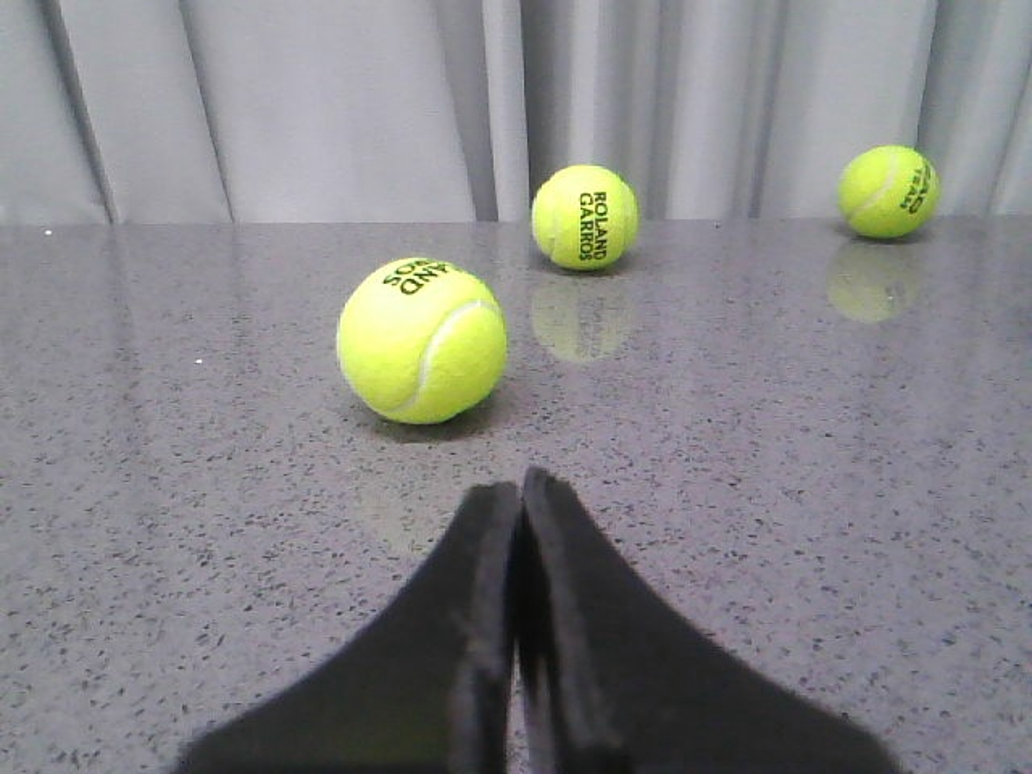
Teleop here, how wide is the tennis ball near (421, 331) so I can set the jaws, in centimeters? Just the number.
6.7
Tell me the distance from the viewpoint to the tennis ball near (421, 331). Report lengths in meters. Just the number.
0.297
